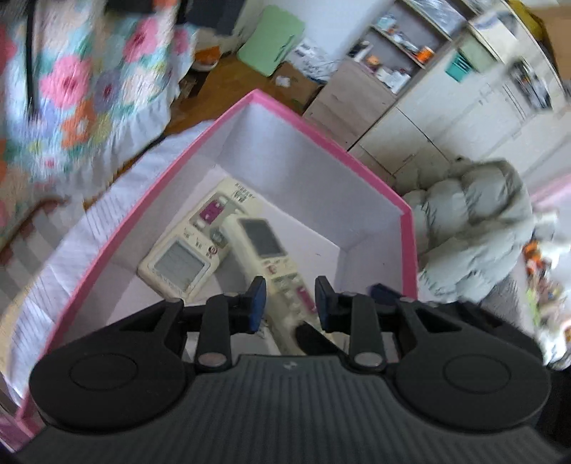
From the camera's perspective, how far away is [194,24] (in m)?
0.637

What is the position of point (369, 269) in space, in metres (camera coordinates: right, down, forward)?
(0.087, 0.053, 0.276)

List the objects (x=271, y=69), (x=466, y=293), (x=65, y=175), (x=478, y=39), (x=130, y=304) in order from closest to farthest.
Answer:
(x=130, y=304) < (x=65, y=175) < (x=466, y=293) < (x=478, y=39) < (x=271, y=69)

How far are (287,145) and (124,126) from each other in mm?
894

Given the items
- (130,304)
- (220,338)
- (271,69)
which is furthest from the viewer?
(271,69)

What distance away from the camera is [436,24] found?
1180 mm

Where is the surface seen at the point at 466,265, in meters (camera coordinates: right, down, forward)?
(0.572, 0.143, 0.710)

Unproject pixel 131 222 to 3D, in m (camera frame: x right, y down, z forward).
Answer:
(-0.078, 0.001, 0.116)

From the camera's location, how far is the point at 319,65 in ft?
5.861

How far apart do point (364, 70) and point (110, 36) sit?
63.16 inches

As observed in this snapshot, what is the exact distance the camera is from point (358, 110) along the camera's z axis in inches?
71.01

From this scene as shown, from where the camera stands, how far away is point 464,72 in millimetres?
1271

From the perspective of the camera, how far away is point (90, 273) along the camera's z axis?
0.091 m

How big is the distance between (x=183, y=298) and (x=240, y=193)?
12.4cm

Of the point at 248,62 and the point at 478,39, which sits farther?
the point at 248,62

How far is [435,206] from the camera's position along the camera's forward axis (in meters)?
0.937

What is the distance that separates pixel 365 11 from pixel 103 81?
5.983 ft

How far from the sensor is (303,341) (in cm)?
13.9

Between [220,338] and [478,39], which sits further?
[478,39]

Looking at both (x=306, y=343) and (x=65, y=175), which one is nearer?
(x=306, y=343)

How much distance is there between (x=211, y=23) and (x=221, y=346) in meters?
0.860

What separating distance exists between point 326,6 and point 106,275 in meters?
2.245

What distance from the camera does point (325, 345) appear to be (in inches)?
5.10
